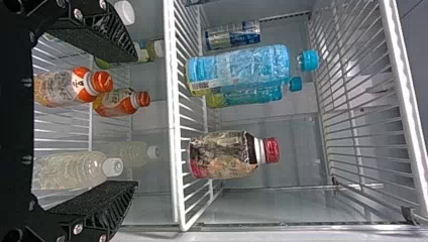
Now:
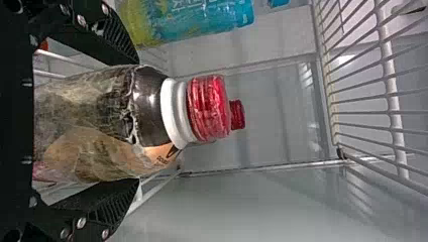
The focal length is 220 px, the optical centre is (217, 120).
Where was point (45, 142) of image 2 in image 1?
[209, 160]
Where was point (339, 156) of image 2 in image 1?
[333, 183]
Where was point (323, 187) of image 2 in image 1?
[321, 198]
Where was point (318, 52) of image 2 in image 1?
[319, 112]
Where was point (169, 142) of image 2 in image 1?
[256, 163]
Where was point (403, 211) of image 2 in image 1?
[359, 207]
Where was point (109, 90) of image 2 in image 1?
[237, 142]
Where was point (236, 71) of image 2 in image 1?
[264, 120]
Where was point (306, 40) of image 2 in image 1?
[311, 104]
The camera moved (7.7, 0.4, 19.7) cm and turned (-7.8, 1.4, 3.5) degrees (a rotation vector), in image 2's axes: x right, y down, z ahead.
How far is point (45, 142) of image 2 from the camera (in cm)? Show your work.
Match in image 1: (209, 160)
Lens distortion: small
With the camera's turn undone = (209, 160) rotated by (7.8, -1.4, -3.5) degrees = (205, 130)
Shift in x = 205 - 45 = 160 px
Pixels from centre = 205 - 217 = -12 px
Depth = (focal length * move right - pixels from centre * move ahead) / shift = (220 * 7.7 - (-12) * 19.7) / 160 = (1694 - (-236.4)) / 160 = 1930.4 / 160 = 12.1 cm
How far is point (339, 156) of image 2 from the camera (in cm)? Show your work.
Match in image 1: (333, 183)
Lens distortion: small
With the camera's turn undone = (333, 183) rotated by (7.8, -1.4, -3.5) degrees = (326, 144)
Shift in x = 326 - 339 = -13 px
Pixels from centre = 326 - 217 = 109 px
Depth = (focal length * move right - pixels from centre * move ahead) / shift = (220 * 7.7 - 109 * 19.7) / (-13) = (1694 - 2147.3) / (-13) = -453.3 / (-13) = 34.9 cm
